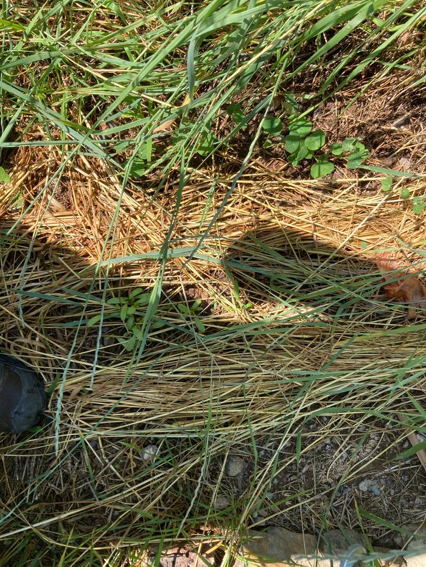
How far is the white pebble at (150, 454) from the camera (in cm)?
61.7
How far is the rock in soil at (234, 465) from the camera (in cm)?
61.7
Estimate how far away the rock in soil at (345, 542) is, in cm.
60.8
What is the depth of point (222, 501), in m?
0.61
